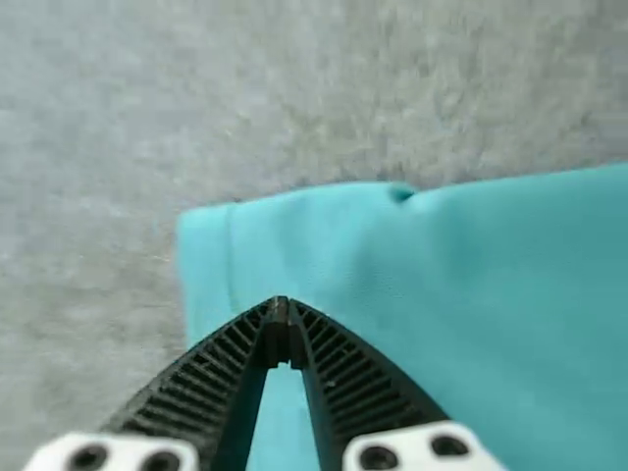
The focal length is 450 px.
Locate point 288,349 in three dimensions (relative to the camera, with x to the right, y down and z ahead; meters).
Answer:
(-0.004, 0.031, 0.116)

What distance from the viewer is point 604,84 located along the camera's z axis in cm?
14.6

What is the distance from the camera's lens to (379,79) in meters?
0.163

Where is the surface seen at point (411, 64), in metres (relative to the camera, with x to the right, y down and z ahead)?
(0.039, -0.060, 0.162)

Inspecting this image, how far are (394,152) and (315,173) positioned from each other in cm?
2.9

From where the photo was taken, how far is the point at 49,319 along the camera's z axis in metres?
0.181

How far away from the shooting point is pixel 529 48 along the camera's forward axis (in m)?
0.153

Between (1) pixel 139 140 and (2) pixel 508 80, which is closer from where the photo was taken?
(2) pixel 508 80

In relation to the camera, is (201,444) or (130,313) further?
(130,313)

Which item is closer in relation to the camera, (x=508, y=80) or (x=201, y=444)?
(x=201, y=444)

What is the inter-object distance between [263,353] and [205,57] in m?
0.125

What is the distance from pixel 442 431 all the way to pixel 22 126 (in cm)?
20.5

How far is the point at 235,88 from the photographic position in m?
0.176

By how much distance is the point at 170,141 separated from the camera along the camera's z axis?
0.179m

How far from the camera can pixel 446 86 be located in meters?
0.158

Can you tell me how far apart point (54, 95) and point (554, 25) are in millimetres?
198

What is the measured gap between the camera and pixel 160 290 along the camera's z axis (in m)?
0.171
